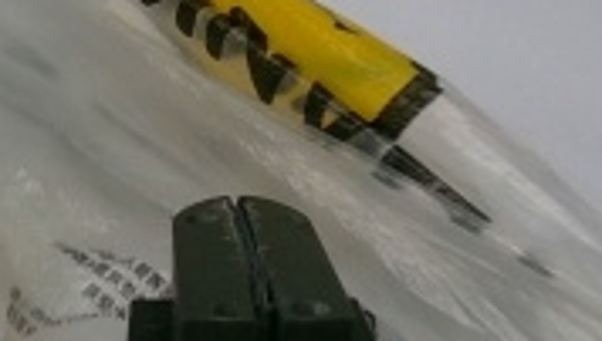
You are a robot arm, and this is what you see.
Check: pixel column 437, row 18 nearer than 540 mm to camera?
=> Yes.
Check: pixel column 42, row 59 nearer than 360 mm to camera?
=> Yes.
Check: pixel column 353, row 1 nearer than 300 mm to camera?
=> Yes.
